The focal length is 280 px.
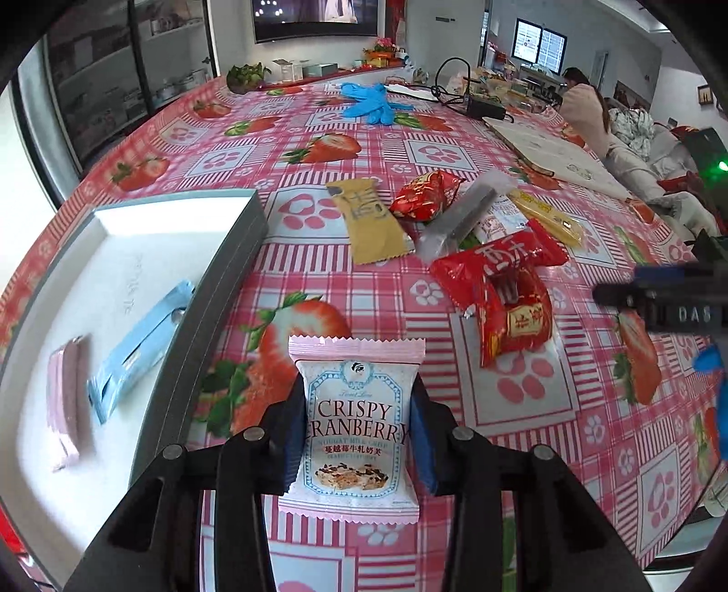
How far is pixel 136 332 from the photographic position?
118mm

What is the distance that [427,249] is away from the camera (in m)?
0.169

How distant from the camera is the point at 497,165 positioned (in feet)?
0.856

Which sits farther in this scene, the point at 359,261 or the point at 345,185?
the point at 345,185

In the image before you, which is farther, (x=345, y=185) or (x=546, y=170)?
(x=546, y=170)

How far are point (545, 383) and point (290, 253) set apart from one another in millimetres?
172

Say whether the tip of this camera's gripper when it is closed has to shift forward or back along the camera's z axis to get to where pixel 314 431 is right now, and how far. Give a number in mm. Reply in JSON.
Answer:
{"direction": "back", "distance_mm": 32}

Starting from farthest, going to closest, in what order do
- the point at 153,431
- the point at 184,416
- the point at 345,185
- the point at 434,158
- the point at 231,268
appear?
the point at 434,158, the point at 345,185, the point at 231,268, the point at 184,416, the point at 153,431

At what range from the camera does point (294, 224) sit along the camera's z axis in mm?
189

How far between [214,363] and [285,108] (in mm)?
457

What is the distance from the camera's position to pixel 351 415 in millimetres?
98

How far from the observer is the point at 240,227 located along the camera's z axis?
0.143 meters

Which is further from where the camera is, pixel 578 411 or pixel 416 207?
pixel 416 207

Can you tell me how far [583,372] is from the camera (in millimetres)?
127

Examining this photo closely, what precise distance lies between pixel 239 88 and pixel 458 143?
1894mm

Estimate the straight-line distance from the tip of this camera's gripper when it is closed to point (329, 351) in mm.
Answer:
31

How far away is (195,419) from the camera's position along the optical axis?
114mm

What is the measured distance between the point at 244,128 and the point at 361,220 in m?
0.319

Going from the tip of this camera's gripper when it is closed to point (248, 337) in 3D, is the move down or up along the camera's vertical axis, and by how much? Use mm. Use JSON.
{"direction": "up", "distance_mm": 21}

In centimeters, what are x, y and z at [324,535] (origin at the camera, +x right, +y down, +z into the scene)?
(-1.4, 9.3, 8.8)

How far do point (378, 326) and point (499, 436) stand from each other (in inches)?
3.32

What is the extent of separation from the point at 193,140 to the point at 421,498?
1.635 ft

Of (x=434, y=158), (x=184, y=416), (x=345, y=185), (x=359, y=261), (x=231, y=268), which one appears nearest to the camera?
(x=184, y=416)

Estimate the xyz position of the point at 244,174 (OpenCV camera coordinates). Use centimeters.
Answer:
(-11.1, -13.4, 23.6)

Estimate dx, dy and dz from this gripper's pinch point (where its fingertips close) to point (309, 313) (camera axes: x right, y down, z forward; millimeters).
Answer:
(-26, -34, 19)

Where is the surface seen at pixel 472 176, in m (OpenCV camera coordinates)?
(0.114, -0.133, 0.238)

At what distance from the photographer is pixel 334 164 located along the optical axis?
24.0 centimetres
